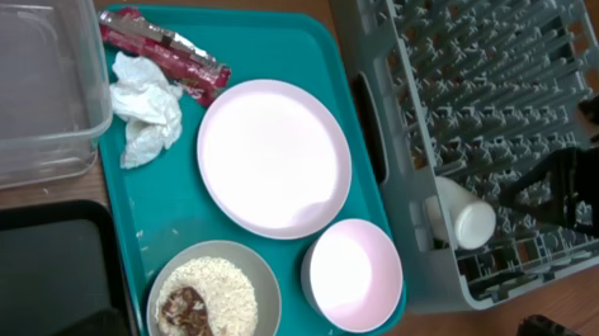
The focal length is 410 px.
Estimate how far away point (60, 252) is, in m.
0.358
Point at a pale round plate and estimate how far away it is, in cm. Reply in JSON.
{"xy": [273, 143], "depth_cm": 48.5}
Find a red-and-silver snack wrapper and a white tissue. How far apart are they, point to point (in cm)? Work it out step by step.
Red-and-silver snack wrapper: pixel (188, 65), depth ≈ 42.5 cm
White tissue: pixel (146, 96), depth ≈ 39.4 cm
Difference across the image ≈ 5.0 cm
Depth difference = 42.5 - 39.4 = 3.1 cm
Total distance = √(difference across the image² + depth difference²) = √(5.0² + 3.1²) = 5.9 cm
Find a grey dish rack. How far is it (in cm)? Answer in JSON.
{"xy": [470, 46], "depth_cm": 65.9}
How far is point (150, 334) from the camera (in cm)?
33.9
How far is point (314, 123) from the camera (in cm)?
51.2
